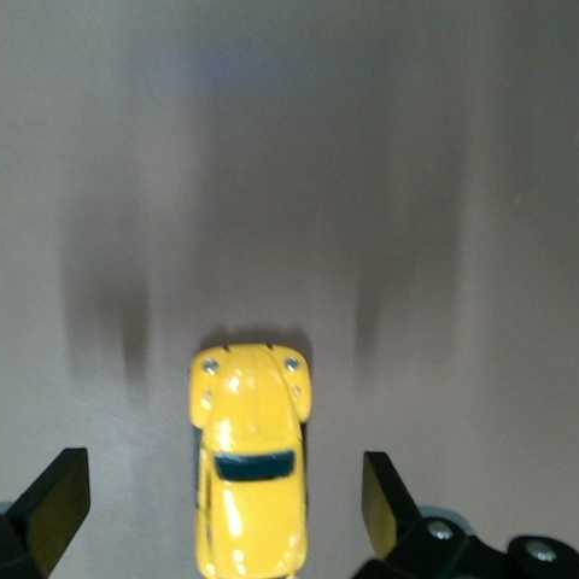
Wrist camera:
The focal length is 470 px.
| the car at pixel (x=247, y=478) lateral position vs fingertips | Right by 0.6 cm. |
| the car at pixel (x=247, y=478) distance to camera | 17.0 cm. |
